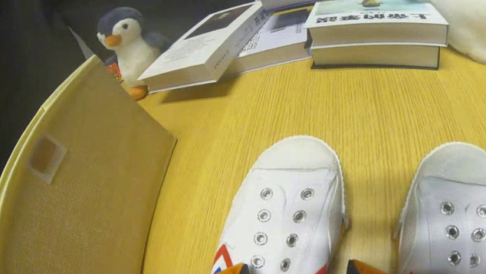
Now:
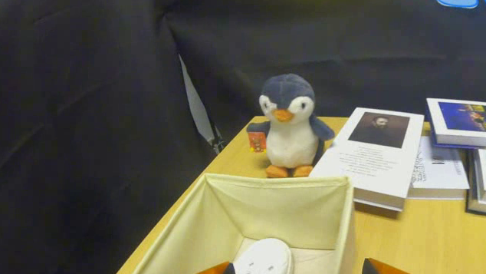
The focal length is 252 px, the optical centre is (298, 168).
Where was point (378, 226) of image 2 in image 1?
[206, 108]
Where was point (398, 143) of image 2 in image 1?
[226, 25]
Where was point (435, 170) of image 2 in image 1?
[271, 37]
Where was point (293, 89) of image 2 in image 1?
[118, 17]
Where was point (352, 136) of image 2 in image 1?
[189, 35]
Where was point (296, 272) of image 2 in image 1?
hidden
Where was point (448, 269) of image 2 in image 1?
[277, 134]
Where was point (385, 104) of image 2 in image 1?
hidden
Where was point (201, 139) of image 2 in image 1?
hidden
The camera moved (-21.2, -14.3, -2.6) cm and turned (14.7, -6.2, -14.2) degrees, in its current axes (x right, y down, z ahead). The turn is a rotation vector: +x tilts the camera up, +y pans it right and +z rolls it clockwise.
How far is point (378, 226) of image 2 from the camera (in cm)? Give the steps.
In image 1: (206, 108)
Lens distortion: too large to triangulate
Depth ~ 39.2 cm
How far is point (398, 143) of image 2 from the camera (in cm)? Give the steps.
In image 1: (226, 25)
Lens distortion: too large to triangulate
Depth ~ 45.2 cm
